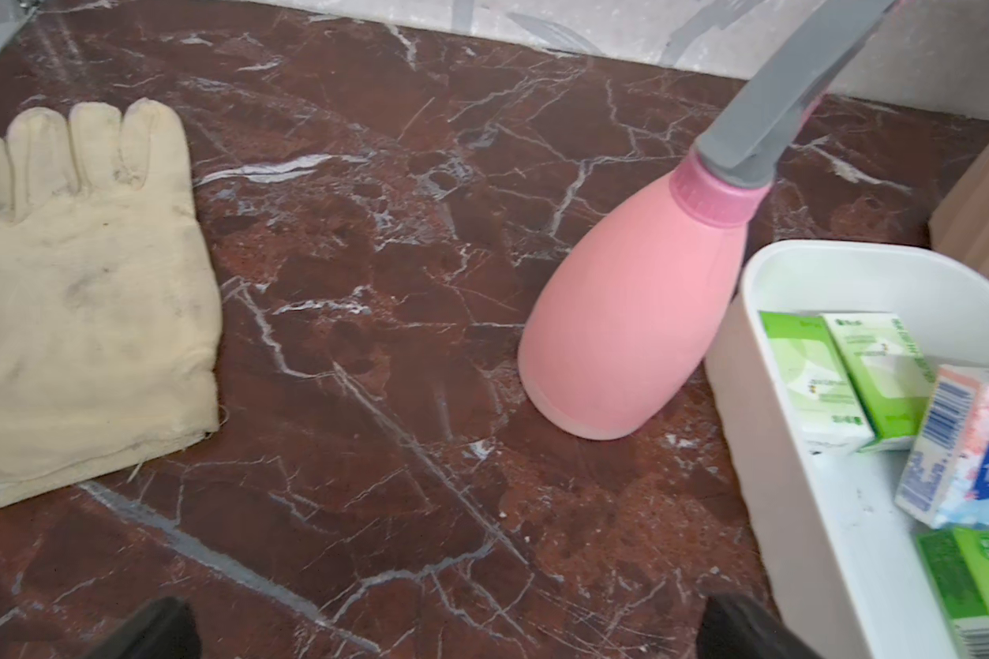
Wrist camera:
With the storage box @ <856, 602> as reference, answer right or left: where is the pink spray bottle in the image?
Left.

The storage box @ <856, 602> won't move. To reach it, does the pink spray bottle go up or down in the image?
Down.

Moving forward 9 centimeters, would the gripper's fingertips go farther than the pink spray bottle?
No.

